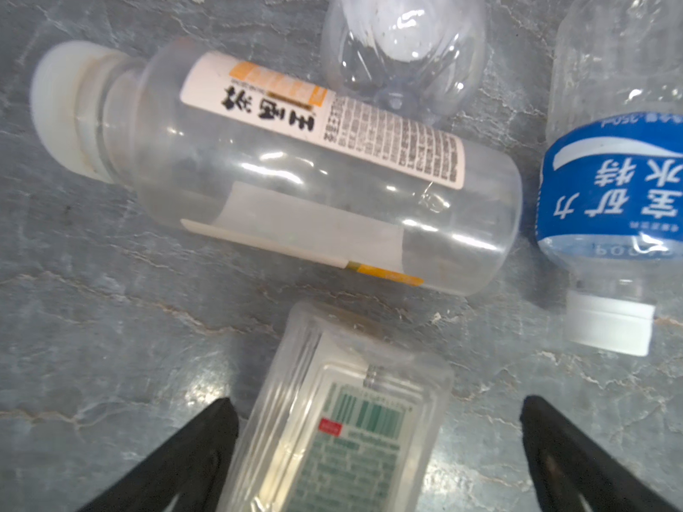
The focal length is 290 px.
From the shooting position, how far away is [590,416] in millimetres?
152

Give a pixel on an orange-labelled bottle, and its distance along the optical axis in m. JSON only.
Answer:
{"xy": [294, 177], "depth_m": 0.086}

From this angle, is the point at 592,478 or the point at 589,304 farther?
the point at 589,304

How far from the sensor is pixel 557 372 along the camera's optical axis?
15.1 centimetres

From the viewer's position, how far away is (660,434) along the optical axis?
0.513 ft

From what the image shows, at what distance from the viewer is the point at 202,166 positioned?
0.280 feet

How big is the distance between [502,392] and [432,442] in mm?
45

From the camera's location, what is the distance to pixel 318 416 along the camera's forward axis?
80 mm

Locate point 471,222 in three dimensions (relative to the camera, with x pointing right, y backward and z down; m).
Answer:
(0.043, -0.090, -0.010)

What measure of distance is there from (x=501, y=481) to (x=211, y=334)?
0.162 metres

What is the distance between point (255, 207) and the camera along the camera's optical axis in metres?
0.090

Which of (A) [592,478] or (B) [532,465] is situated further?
(B) [532,465]

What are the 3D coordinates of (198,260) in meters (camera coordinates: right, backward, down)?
(-0.062, -0.136, 0.002)

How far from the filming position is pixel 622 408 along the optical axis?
0.154 meters

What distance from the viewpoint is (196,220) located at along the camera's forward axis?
96mm

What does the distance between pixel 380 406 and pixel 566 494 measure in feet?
0.178

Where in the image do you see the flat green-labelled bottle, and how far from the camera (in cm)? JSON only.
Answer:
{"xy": [347, 426], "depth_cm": 8.0}

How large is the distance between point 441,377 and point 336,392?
85 mm

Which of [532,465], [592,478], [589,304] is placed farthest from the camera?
[589,304]
